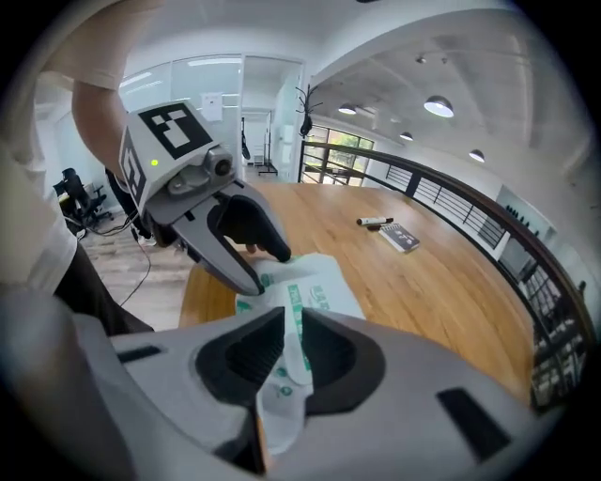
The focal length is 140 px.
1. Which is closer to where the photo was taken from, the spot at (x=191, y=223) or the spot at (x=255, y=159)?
the spot at (x=191, y=223)
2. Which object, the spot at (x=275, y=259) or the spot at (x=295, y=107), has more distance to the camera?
the spot at (x=295, y=107)
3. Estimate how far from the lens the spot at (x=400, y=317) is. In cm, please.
15.9 centimeters
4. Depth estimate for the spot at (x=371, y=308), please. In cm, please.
17.0 centimeters
